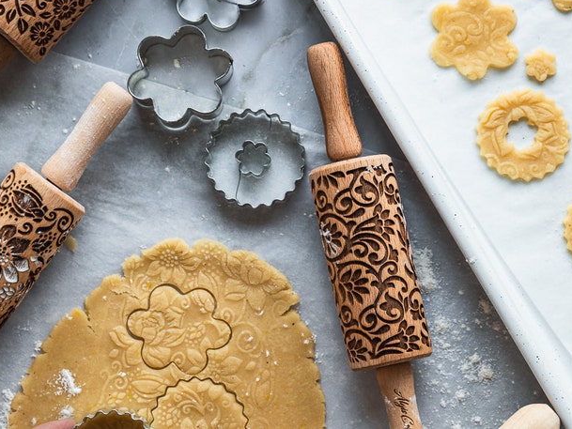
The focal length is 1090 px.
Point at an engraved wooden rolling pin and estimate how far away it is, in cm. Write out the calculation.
Position in the image: (367, 248)
Edges: (322, 45), (409, 428)
Size in pixels = √((409 − 322)² + (428 − 45)²) = 393 px
True size ≈ 19.7 cm
Depth = focal length × true size / size in pixels = 1090 × 19.7 / 393 = 54.6 cm
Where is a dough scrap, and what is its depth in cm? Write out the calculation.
Position in the image: (180, 345)
Edges: (34, 360), (310, 337)
Size in pixels = √((310 − 34)² + (360 − 337)²) = 277 px
True size ≈ 14.6 cm
Depth = focal length × true size / size in pixels = 1090 × 14.6 / 277 = 57.5 cm
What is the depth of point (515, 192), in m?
0.570
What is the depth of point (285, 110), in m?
0.593
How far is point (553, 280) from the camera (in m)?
0.565
